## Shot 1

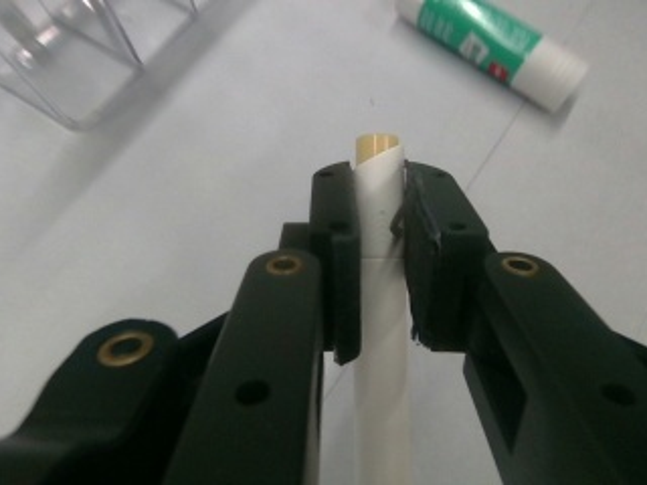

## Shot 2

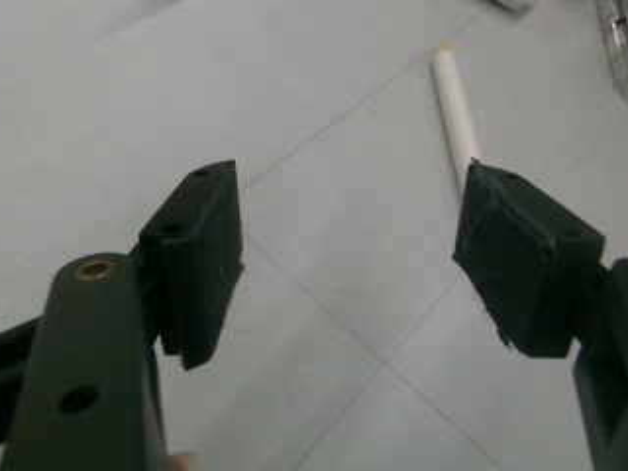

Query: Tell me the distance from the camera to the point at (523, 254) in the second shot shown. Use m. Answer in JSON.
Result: {"result_m": 0.083}
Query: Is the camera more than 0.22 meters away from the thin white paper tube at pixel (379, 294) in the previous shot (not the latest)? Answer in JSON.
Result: {"result": false}
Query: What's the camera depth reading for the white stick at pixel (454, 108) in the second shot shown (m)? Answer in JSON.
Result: {"result_m": 0.208}
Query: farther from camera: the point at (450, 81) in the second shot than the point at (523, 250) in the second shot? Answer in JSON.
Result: {"result": true}
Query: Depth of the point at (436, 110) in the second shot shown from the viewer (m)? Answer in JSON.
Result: {"result_m": 0.215}
